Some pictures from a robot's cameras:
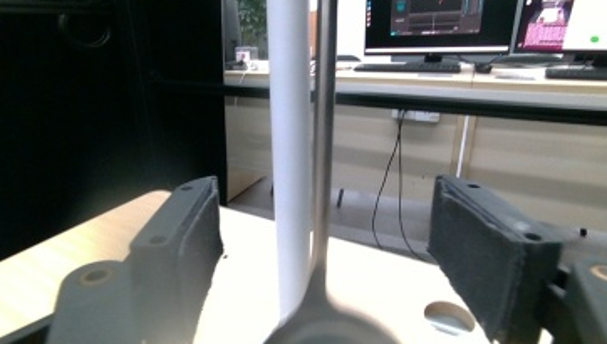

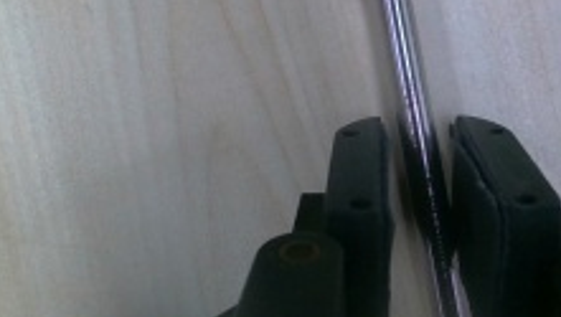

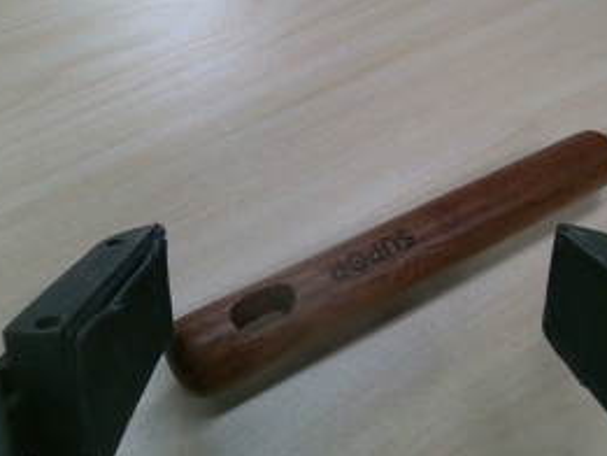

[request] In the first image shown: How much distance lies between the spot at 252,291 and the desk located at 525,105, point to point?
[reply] 82 cm
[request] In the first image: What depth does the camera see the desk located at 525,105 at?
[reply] 90 cm
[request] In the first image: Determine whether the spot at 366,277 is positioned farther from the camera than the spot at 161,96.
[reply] Nope
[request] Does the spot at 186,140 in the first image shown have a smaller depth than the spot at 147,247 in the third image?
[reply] Nope
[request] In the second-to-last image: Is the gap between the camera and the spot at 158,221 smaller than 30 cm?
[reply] Yep
